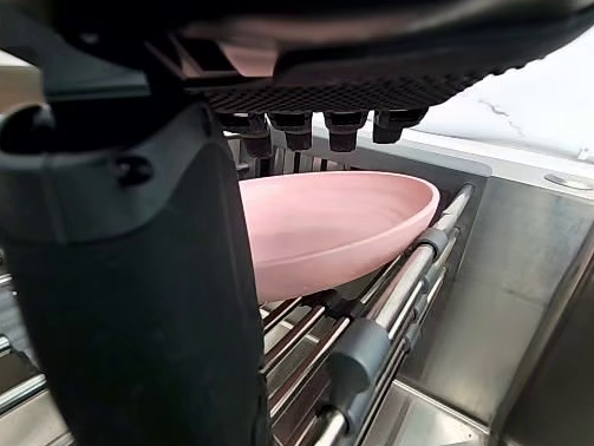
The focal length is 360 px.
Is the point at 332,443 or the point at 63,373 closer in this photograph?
the point at 63,373

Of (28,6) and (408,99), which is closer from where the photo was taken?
(28,6)

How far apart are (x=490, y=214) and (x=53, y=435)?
268mm

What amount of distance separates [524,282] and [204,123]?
26.6 cm

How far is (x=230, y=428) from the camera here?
0.063m

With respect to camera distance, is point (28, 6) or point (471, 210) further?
point (471, 210)

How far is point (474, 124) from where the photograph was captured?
356mm

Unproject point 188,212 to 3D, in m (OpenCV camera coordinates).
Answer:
(-0.015, -0.001, 0.052)

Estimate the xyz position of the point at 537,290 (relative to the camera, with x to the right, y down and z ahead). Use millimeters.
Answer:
(171, 48, 244)

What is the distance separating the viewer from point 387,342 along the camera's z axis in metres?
0.112

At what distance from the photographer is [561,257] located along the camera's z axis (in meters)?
0.228

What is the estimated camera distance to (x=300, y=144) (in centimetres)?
16.3

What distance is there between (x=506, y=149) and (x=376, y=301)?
30.6 cm

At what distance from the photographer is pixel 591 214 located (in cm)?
21.3

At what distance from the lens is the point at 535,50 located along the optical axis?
0.181 feet

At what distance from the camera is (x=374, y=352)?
0.338ft

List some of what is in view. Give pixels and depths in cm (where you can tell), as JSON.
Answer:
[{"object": "pink dish", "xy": [335, 223]}, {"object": "rack bars", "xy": [395, 302], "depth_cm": 11.7}]

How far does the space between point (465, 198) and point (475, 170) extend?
0.041 m
